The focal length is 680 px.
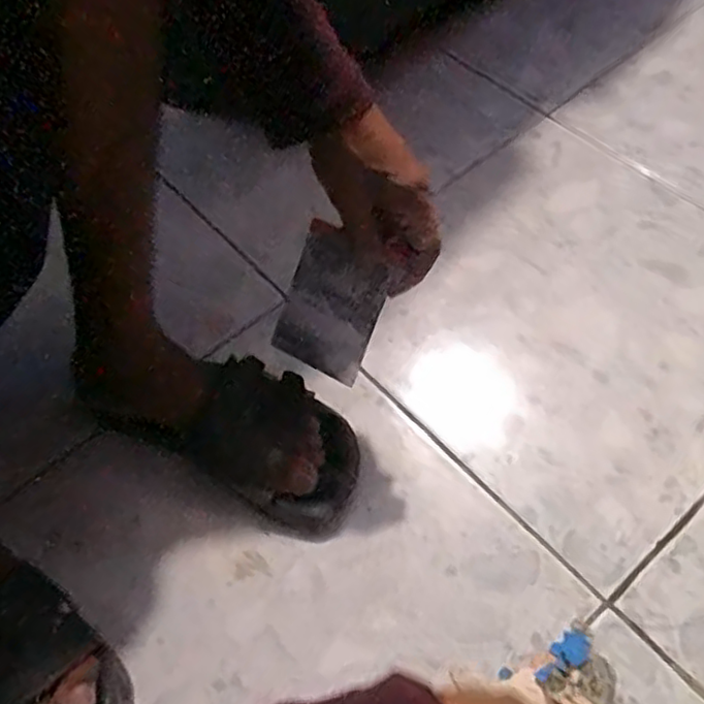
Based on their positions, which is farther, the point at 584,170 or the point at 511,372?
the point at 584,170

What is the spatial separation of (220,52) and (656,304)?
1.550ft

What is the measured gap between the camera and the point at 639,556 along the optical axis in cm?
53.7

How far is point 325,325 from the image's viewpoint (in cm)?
49.9

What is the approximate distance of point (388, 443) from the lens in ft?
1.980

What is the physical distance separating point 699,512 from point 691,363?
0.473ft

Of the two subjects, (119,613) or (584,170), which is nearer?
(119,613)

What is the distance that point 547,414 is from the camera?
61.3 centimetres

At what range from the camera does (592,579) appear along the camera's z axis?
531 mm

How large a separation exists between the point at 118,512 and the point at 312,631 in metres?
0.186

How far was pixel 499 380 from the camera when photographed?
0.636 metres

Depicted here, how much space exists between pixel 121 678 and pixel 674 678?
0.403 m

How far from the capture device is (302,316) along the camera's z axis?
50.4 centimetres

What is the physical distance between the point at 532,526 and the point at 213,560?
0.263 metres

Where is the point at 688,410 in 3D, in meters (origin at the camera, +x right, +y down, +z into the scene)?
(0.300, 0.052, 0.604)

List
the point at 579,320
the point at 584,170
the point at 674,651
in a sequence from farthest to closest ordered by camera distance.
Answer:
the point at 584,170 > the point at 579,320 > the point at 674,651

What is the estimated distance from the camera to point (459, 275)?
2.293ft

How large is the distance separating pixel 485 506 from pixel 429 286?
0.235m

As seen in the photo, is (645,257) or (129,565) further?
(645,257)

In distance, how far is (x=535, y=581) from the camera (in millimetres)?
533

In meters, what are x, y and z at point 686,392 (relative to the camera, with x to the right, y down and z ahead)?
(0.304, 0.037, 0.615)

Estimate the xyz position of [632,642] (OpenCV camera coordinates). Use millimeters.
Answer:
(209, 217, 506)

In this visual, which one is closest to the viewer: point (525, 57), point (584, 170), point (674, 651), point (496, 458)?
point (674, 651)
